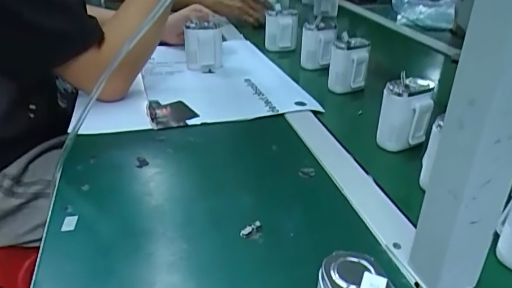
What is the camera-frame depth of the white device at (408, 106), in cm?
54.3
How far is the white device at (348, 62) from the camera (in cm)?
69.7
